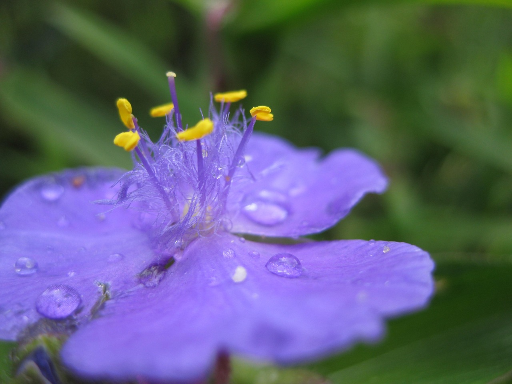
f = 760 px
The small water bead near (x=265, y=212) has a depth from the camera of 56 millimeters.
